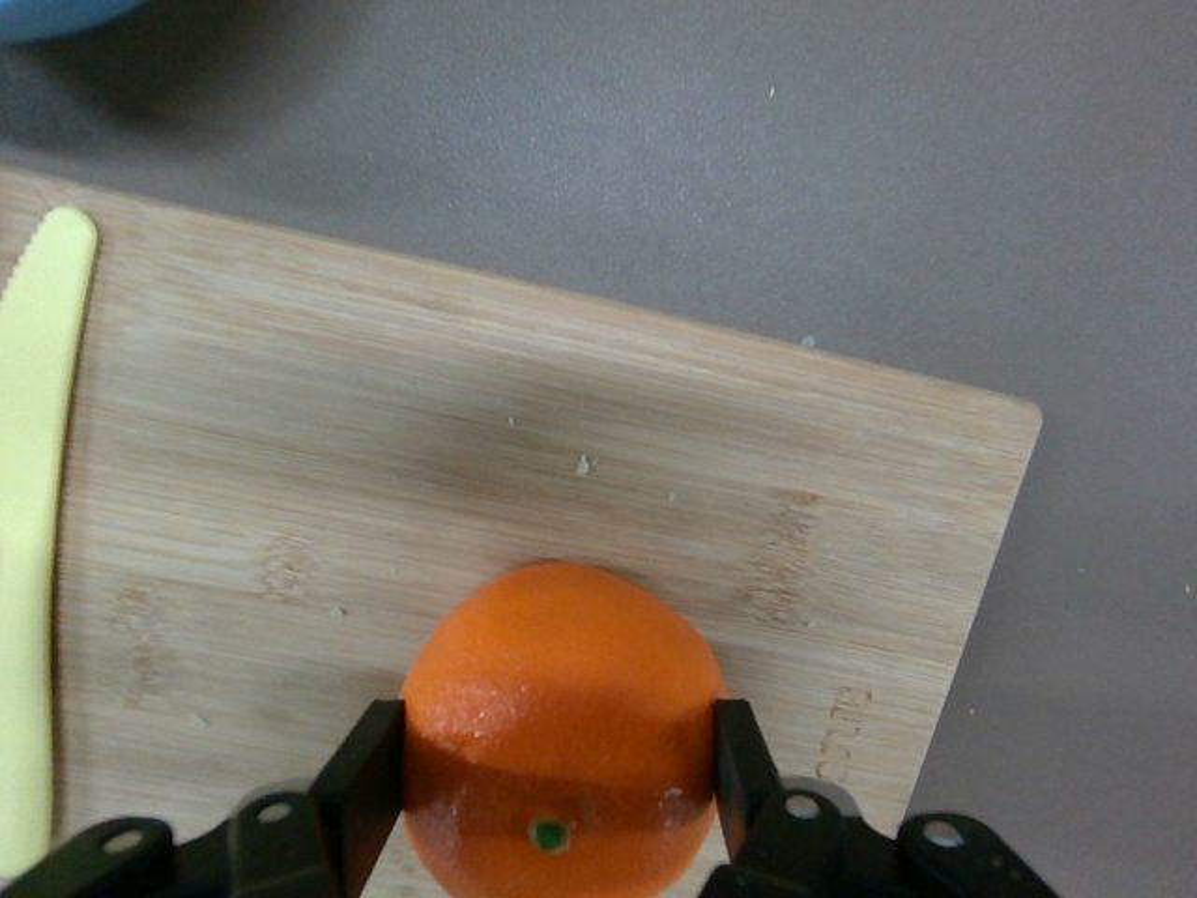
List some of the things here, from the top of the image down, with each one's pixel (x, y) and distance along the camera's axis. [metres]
- light green plastic knife: [43, 302]; 0.165 m
- wooden cutting board: [292, 455]; 0.178 m

